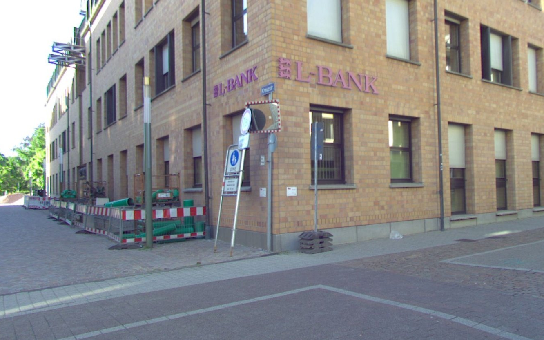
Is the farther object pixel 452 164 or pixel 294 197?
pixel 452 164

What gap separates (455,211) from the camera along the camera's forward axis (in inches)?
564

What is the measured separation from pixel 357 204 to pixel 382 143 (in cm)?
197

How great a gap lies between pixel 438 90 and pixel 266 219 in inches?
288

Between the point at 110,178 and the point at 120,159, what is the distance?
10.3 ft

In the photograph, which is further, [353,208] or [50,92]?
[50,92]

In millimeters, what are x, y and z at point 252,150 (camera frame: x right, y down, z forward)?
(-491, -465, 10275)

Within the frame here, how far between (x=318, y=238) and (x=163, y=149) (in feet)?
31.5

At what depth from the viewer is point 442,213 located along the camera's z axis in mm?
13023

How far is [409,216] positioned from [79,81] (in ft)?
101

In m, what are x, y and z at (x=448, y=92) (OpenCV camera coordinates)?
(5.96, -2.53, 13.62)

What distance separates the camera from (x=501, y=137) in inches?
632

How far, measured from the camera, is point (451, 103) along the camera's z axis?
44.9 ft

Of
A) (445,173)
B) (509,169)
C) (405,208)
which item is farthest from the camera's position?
(509,169)

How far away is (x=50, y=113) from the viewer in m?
49.4

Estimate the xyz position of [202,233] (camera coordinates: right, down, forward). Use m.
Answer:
(-2.04, 1.80, 11.98)

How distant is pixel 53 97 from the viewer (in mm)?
47074

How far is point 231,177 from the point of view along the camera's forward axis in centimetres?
1178

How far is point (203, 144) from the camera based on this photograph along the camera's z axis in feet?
42.2

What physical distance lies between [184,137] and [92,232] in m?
4.49

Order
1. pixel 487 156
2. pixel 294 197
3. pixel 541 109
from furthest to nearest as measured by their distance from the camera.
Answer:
1. pixel 541 109
2. pixel 487 156
3. pixel 294 197

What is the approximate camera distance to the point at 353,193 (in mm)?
10879

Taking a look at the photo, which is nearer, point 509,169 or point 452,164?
point 452,164
